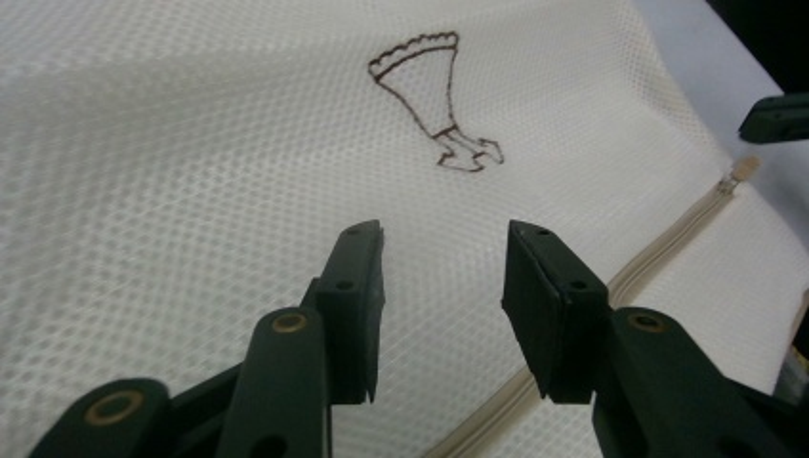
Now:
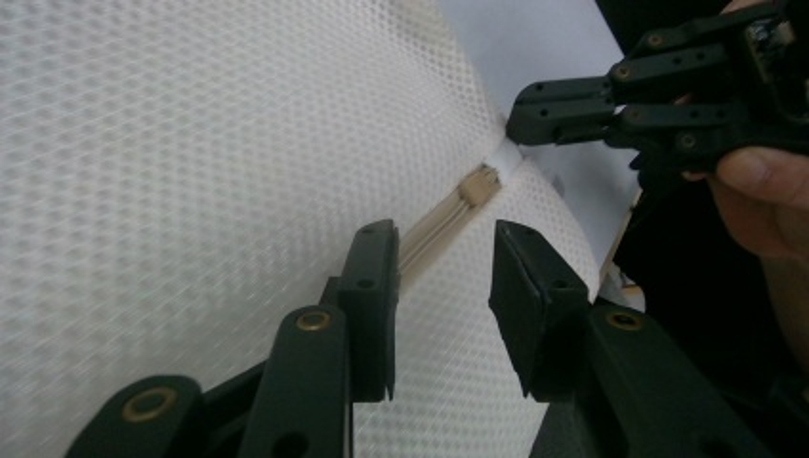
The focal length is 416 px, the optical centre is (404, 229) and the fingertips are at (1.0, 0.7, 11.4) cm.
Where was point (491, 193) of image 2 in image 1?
[721, 205]
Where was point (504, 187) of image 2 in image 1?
[733, 200]
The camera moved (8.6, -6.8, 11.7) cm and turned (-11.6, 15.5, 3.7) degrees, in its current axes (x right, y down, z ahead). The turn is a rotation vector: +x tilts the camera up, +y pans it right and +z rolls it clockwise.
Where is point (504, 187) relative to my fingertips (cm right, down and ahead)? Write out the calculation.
In image 1: (733, 200)
Lens distortion: small
Corrected for the turn = (733, 200) rotated by (11.6, -15.5, -3.7) degrees = (582, 108)
Disparity in y = 108 - 187 = -79 px
Pixels from centre = 108 - 229 = -121 px
Depth = (focal length * move down - pixels from centre * move ahead) / disparity = (416 * (-6.8) - (-121) * 11.7) / (-79) = (-2828.8 - (-1415.7)) / (-79) = -1413.1 / (-79) = 17.9 cm
Right of the camera = (x - centre x) * depth / focal length = (504 - 404) * 17.9 / 416 = 4.3 cm
Down from the camera = (y - centre y) * depth / focal length = (187 - 229) * 17.9 / 416 = -1.8 cm
From the fingertips = (right, down, depth) - fingertips = (4.3, -1.8, 17.9) - (1.0, 0.7, 11.4) = (3.3, -2.5, 6.5) cm
Between the fingers? no
